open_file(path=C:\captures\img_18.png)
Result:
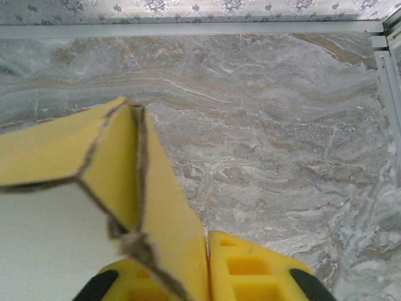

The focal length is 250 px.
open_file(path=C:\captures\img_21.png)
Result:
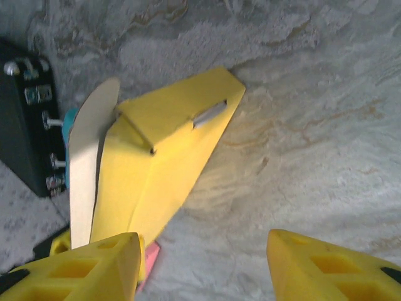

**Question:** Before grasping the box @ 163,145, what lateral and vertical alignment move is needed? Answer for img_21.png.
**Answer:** Left by 2.2 centimeters, up by 1.8 centimeters

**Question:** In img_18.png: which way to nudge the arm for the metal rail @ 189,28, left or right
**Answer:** Left

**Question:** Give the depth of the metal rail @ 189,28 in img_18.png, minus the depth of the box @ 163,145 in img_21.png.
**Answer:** 25.4 centimeters

